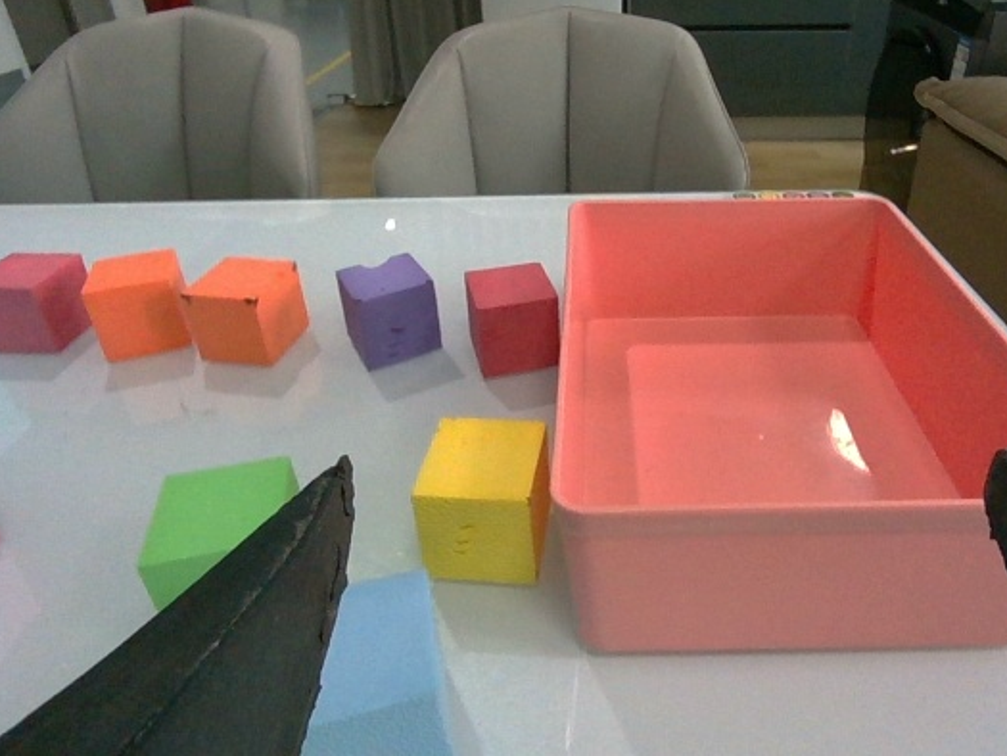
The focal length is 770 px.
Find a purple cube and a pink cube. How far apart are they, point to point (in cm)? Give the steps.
Purple cube: at (390, 306), depth ≈ 56.1 cm
Pink cube: at (23, 304), depth ≈ 58.4 cm
Gap across the image ≈ 29.0 cm
Depth gap = 58.4 - 56.1 = 2.3 cm
Straight-line distance = √(gap across the image² + depth gap²) = √(29.0² + 2.3²) = 29.1 cm
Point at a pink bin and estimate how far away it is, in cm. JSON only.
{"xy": [791, 392], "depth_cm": 54.4}
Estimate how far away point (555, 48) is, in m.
1.06
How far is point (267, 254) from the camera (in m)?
0.76
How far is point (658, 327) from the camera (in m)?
0.62
